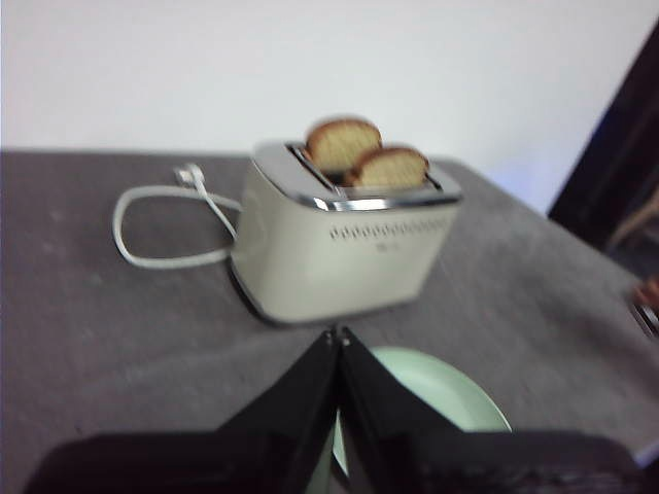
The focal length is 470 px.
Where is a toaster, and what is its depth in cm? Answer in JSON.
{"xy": [340, 252], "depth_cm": 48.9}
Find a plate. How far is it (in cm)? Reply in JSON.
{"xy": [443, 386], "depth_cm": 51.5}
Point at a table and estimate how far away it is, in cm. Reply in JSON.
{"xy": [155, 220], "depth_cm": 65.8}
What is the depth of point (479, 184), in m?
1.147
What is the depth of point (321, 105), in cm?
96.5
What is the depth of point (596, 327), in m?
0.739
